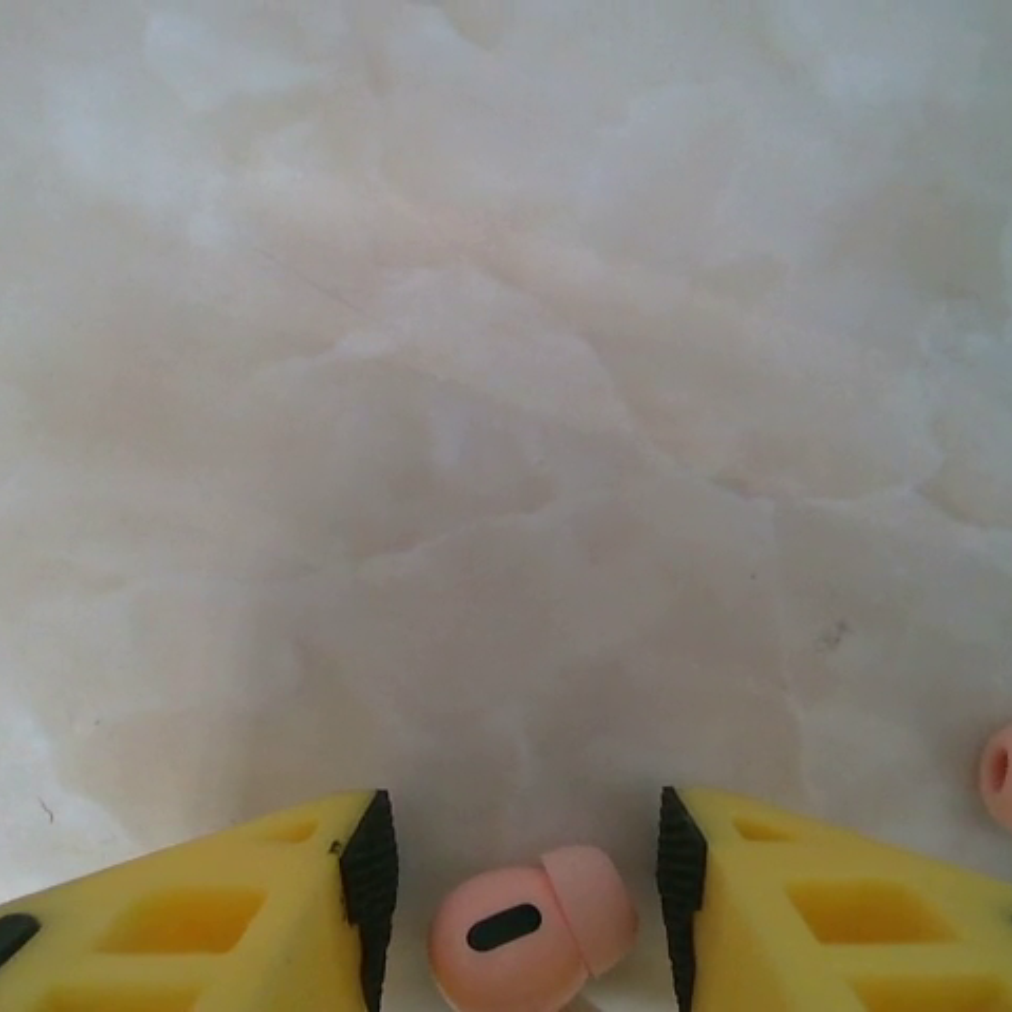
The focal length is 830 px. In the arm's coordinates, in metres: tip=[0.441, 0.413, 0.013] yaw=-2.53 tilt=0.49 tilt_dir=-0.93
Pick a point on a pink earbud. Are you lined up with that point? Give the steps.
Pink earbud: pixel (534, 930)
Going straight down, the gripper lands at: (526, 826)
Gap right in the picture: about 0.001 m
Gap up in the picture: about -0.008 m
Picture right, in the arm's axes = (cos(yaw), sin(yaw)) = (cos(-2.53), sin(-2.53)) = (-0.819, -0.574)
Picture up, in the arm's axes = (-sin(yaw), cos(yaw)) = (0.574, -0.819)
Move = gap right * picture right + gap up * picture up = 0.001 * (-0.819, -0.574) + (-0.008) * (0.574, -0.819) = (-0.005, 0.006) m
New position = tip + move = (0.441, 0.413) + (-0.005, 0.006) = (0.436, 0.419) m
Length of the move = sqrt((-0.005)^2 + 0.006^2) = 0.008 m
Lined up (within 0.02 m)? 0.008 < 0.02, so yes
